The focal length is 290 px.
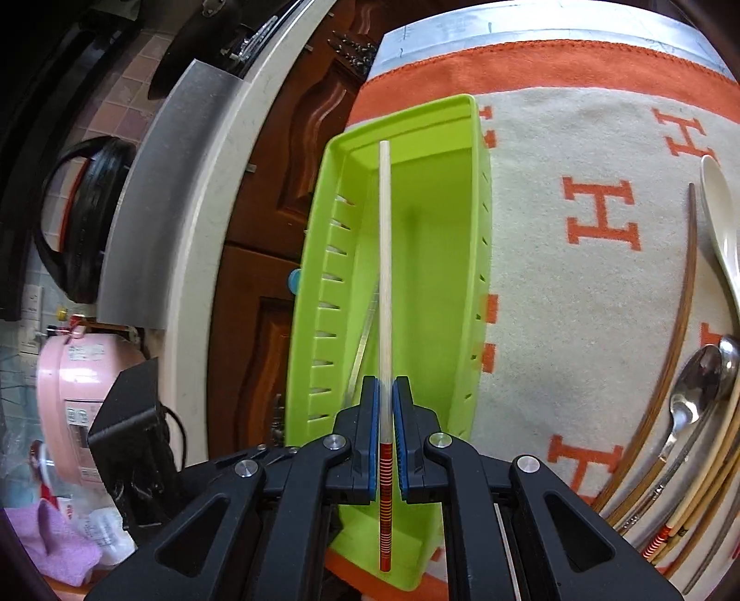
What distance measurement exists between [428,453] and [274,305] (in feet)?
1.019

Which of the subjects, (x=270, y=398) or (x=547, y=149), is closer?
(x=547, y=149)

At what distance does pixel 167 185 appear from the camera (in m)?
0.226

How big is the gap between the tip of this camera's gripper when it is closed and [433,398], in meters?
0.051

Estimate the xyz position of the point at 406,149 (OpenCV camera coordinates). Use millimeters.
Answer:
(17, -124, 182)

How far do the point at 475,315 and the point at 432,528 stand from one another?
0.368ft

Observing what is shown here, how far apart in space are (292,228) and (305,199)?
0.158ft

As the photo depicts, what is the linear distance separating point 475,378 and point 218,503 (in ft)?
0.435

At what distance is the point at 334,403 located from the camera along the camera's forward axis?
0.208 metres

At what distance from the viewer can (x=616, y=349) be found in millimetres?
110

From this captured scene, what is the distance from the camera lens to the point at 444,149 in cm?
17.2

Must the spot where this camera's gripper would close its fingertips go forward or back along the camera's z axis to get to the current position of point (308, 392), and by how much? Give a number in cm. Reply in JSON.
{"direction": "forward", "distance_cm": 6.2}

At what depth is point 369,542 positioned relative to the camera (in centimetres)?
15.6

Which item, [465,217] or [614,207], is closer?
[614,207]

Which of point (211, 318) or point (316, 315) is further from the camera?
point (211, 318)

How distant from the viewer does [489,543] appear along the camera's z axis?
0.142 feet

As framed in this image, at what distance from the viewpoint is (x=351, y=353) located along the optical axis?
21.0cm

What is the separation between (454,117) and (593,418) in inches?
7.54

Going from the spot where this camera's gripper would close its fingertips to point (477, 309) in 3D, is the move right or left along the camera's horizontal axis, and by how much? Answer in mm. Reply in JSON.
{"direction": "right", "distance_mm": 43}

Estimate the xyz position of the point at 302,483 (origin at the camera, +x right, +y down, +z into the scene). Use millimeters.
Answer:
(-21, 43, 63)

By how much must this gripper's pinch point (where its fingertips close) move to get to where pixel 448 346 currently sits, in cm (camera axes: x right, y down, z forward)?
(3.8, -1.9, 3.7)

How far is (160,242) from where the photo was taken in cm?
23.7

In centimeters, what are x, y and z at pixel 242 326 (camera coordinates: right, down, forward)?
(-16.7, 0.9, 30.8)

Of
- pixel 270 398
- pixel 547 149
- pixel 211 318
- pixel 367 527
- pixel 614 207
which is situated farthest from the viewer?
pixel 270 398

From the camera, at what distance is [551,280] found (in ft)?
0.445

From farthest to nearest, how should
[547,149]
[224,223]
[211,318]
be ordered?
1. [211,318]
2. [224,223]
3. [547,149]

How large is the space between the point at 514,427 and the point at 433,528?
0.235ft
